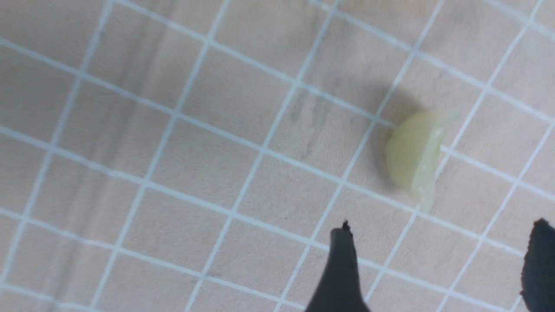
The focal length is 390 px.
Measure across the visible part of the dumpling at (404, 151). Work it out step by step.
True size: about 3.1 cm
Opposite edges: (385, 146), (438, 160)
Apparent size = sqrt((438 - 385)^2 + (160 - 146)^2) = 55 px
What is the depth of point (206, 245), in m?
0.22
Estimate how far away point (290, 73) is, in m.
0.20
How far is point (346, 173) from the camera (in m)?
0.22
